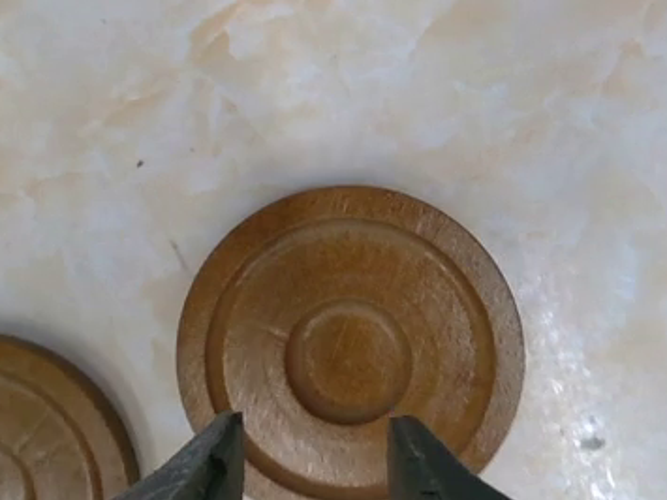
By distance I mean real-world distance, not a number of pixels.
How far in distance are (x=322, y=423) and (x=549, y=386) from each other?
0.245 feet

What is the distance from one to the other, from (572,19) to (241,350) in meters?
0.146

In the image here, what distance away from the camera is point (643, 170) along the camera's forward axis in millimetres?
234

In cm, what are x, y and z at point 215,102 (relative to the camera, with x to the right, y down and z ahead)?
(-3.8, -4.7, 24.3)

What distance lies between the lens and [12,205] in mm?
247

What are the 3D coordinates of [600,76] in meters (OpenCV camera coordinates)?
(0.083, -0.054, 0.236)

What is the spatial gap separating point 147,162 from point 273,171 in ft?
0.136

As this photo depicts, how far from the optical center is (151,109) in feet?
0.802

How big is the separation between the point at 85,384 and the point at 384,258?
10.6cm

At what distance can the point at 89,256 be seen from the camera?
0.245m

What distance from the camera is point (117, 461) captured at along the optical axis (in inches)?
9.21

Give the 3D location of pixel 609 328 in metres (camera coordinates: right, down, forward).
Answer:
(0.089, 0.025, 0.235)

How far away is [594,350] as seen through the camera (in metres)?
0.235

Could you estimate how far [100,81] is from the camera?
245mm

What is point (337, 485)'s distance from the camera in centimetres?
23.1

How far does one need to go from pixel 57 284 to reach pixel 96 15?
0.088 meters

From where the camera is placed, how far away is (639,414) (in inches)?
9.20

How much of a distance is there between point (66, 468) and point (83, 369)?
33 millimetres
